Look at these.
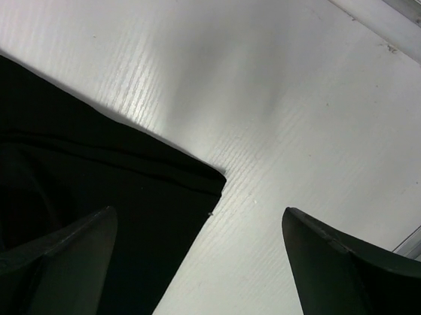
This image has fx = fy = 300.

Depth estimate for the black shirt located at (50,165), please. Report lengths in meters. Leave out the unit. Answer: 0.213
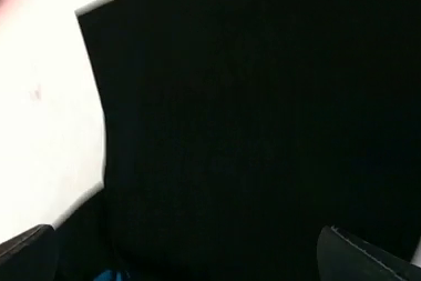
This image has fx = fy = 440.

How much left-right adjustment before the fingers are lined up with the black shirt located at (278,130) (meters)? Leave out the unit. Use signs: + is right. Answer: 0.071
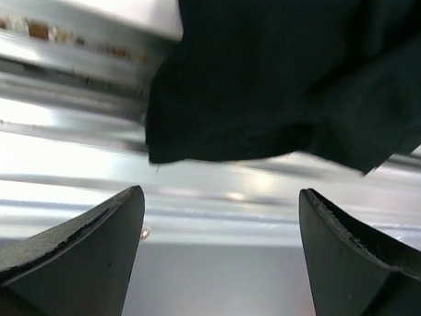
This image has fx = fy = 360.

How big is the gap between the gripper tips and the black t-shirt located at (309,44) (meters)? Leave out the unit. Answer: 0.077
